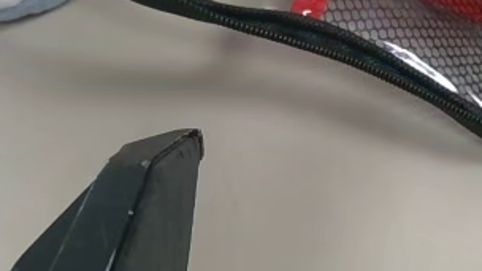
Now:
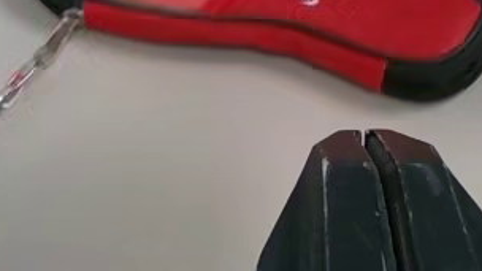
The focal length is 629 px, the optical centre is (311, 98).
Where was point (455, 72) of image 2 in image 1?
out of view
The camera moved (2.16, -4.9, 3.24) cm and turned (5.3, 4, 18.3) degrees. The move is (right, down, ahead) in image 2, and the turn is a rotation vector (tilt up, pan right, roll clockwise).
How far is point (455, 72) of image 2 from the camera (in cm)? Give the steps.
Same point in image 1: out of view, so can't triangulate
Depth ≈ 25.8 cm
